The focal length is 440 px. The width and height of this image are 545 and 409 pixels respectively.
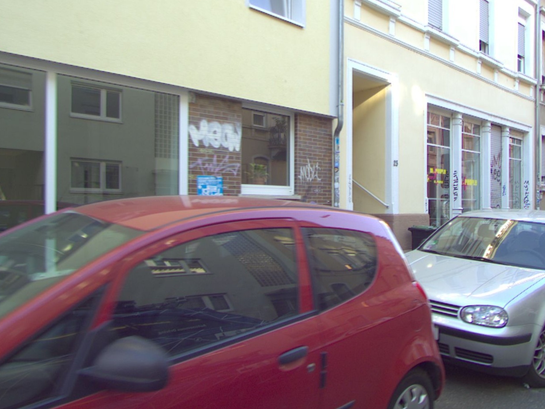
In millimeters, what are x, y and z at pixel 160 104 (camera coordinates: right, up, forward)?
(-1689, 1462, 6633)

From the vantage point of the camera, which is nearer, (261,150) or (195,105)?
(195,105)

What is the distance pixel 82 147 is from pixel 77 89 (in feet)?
11.4

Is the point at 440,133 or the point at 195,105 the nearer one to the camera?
the point at 195,105

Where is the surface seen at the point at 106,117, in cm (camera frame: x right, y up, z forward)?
(-356, 179, 942)

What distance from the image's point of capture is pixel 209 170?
6214 mm

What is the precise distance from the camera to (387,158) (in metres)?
9.20

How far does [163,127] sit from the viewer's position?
6.60 metres

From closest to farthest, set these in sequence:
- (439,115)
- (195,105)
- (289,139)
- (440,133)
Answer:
(195,105)
(289,139)
(439,115)
(440,133)

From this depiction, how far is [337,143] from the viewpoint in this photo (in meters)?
7.76

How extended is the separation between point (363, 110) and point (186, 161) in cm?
506

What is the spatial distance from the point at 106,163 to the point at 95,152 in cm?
36

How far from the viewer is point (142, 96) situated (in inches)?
304

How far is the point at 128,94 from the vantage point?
7491mm

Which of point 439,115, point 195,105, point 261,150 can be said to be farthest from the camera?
point 439,115

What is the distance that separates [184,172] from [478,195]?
9.36 m

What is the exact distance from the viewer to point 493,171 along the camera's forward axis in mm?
12190

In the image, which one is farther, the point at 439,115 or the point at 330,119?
the point at 439,115

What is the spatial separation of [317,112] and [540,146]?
1010 centimetres

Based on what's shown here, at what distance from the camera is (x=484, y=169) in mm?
12161

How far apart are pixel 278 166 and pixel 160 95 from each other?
2.94 metres

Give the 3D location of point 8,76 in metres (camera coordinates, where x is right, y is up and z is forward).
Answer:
(-3.83, 1.79, 6.37)

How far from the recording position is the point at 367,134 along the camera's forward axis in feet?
31.5
